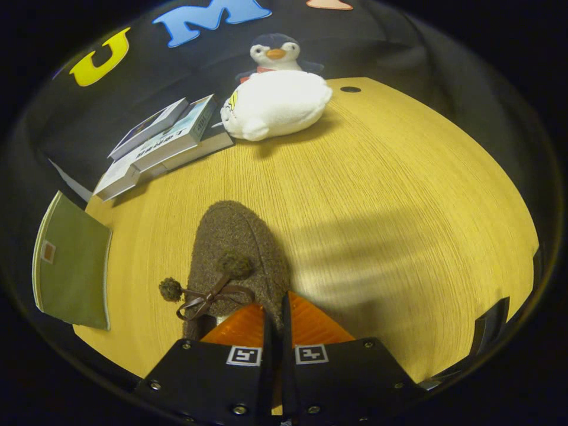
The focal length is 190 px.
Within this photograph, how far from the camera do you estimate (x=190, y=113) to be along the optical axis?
1.167 feet

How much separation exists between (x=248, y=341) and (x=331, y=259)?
12.8 centimetres

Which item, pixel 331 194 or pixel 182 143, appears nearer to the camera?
pixel 331 194

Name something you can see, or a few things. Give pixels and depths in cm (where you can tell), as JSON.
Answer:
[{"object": "green storage box", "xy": [71, 263]}, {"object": "white plush", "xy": [276, 103], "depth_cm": 24.2}, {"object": "tabletop", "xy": [367, 195], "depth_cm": 21.4}, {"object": "penguin toy", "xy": [276, 53]}, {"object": "brown fuzzy shoe", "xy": [237, 260]}]

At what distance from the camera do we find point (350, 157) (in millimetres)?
250

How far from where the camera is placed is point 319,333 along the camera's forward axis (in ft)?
0.277

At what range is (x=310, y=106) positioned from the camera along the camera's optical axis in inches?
9.68

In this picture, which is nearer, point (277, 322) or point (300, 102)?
point (277, 322)

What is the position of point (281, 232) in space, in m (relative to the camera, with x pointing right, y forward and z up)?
(-0.003, 0.218, -0.025)

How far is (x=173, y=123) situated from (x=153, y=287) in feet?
1.272

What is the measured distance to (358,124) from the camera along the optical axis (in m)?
0.286

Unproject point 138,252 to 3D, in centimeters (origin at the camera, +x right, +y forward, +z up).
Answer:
(-25.3, 26.2, -7.6)

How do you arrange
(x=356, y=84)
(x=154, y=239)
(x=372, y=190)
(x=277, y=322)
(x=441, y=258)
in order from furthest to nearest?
1. (x=356, y=84)
2. (x=154, y=239)
3. (x=372, y=190)
4. (x=441, y=258)
5. (x=277, y=322)

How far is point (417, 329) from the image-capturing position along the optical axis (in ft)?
0.390

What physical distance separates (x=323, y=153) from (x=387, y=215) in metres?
0.137

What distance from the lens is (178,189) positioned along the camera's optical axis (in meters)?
0.311

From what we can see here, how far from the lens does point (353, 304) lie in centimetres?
15.5

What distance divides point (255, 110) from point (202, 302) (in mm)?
285
